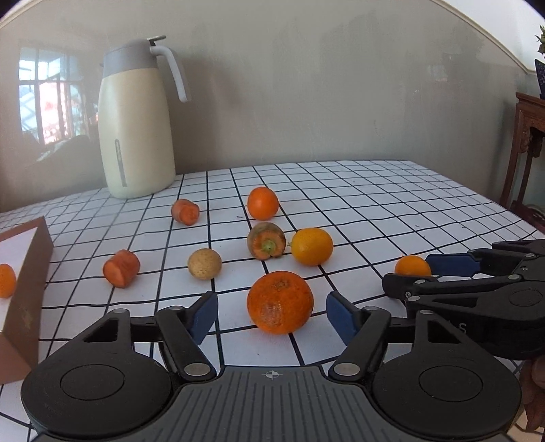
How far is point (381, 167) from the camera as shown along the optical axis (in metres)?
0.526

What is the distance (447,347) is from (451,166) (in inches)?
34.86

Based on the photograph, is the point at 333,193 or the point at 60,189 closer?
the point at 333,193

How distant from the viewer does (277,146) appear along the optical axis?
547 mm

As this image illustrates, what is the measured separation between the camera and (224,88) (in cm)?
46.1

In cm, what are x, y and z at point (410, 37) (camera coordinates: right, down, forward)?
(37.8, -54.6, 46.1)

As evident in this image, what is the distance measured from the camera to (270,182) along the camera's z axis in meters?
0.434

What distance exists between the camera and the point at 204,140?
1.652ft

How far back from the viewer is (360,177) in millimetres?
463

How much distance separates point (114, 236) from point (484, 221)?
1.774 ft

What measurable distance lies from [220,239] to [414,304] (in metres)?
0.206

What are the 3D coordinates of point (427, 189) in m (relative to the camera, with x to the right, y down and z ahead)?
(0.294, -0.088, 0.414)

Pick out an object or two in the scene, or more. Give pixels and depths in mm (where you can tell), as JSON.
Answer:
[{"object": "yellow-orange fruit", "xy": [312, 245], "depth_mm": 214}, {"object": "checked tablecloth", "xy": [375, 211], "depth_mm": 329}, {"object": "round tan fruit", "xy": [204, 264], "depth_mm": 202}, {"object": "brown box", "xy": [24, 292]}, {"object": "cream thermos jug", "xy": [136, 126], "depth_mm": 334}, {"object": "wooden cabinet", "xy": [528, 146]}]

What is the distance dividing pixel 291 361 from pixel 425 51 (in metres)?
0.817

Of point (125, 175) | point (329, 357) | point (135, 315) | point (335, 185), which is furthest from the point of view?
point (335, 185)

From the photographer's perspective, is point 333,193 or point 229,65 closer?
point 333,193

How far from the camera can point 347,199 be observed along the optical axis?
1.197ft

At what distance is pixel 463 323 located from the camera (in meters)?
0.086
